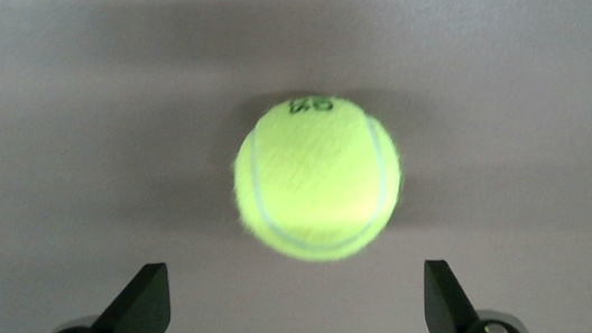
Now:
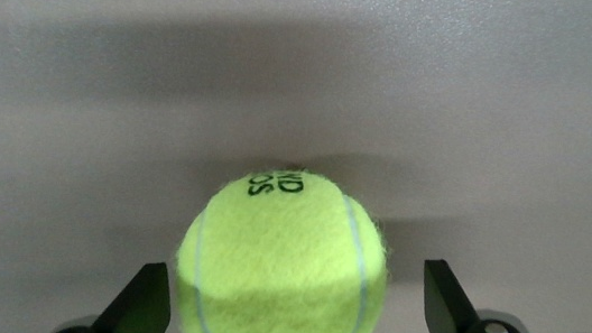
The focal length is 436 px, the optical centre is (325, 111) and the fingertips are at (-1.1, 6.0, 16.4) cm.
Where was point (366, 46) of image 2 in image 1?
[383, 16]
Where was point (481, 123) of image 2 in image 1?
[490, 84]
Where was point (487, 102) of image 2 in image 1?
[496, 67]
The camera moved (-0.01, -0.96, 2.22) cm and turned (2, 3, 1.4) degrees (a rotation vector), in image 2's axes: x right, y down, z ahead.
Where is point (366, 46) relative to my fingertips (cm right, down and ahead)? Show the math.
Match in image 1: (383, 16)
Lens distortion: small
With the camera's turn undone = (383, 16) rotated by (-2, -3, -1.4) degrees = (357, 31)
Shift in y = 31 - 46 = -15 px
Pixels from centre = 31 - 111 = -80 px
Depth = (focal length * move down - pixels from centre * move ahead) / shift = (436 * (-0.96) - (-80) * 2.22) / (-15) = (-418.56 - (-177.6)) / (-15) = -240.96 / (-15) = 16.1 cm
Right of the camera = (x - centre x) * depth / focal length = (366 - 325) * 16.1 / 436 = 1.5 cm
Down from the camera = (y - centre y) * depth / focal length = (46 - 111) * 16.1 / 436 = -2.4 cm
Offset = (right, down, depth) - fingertips = (1.5, -2.4, 16.1) - (-1.1, 6.0, 16.4) = (2.6, -8.4, -0.3) cm
Is that point where the fingertips would close? no
